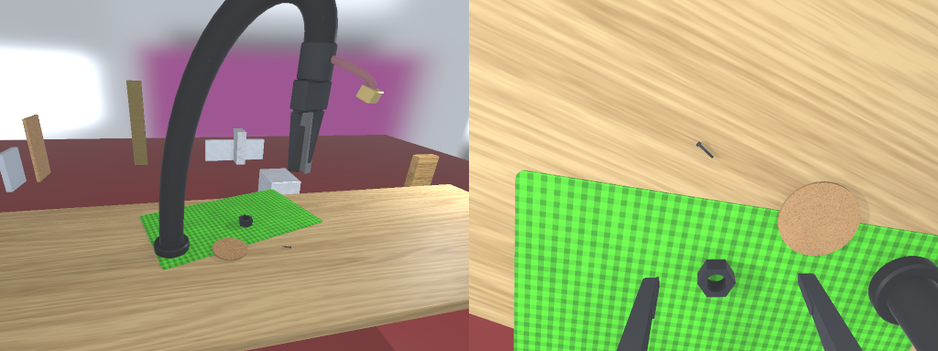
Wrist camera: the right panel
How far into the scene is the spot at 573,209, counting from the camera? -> 17.0 inches
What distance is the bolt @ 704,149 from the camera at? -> 16.1 inches
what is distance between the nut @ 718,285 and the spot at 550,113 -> 10.6 inches
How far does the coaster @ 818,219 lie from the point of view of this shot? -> 17.3 inches
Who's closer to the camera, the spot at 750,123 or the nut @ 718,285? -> The spot at 750,123
